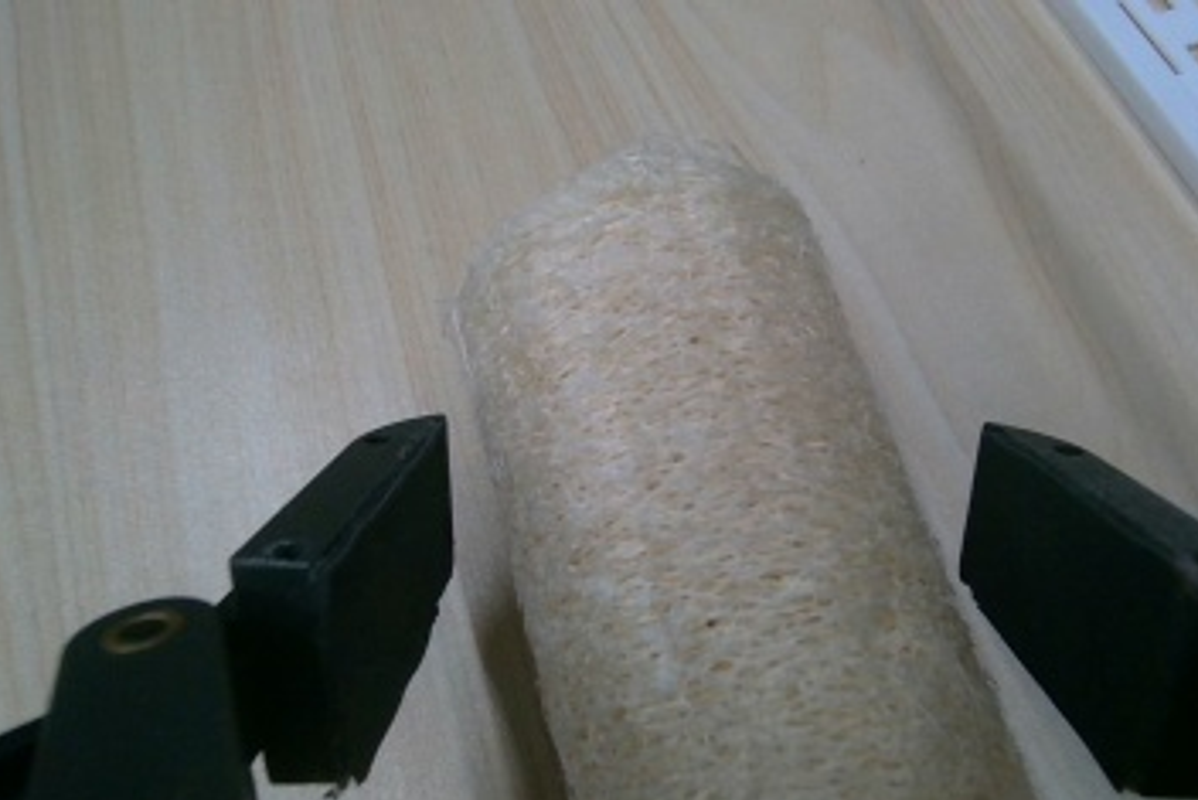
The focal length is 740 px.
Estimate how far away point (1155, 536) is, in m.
0.065
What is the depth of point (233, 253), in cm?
13.8
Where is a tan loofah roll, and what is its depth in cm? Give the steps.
Pixel: (682, 342)
Opposite edges: (521, 606), (897, 457)
Span in pixels = √((897 - 521)² + (606 - 457)²) = 404 px
Actual span ≈ 4.4 cm
Distance = focal length · actual span / span in pixels = 740 · 4.4 / 404 = 8.1 cm
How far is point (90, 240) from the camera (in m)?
0.140
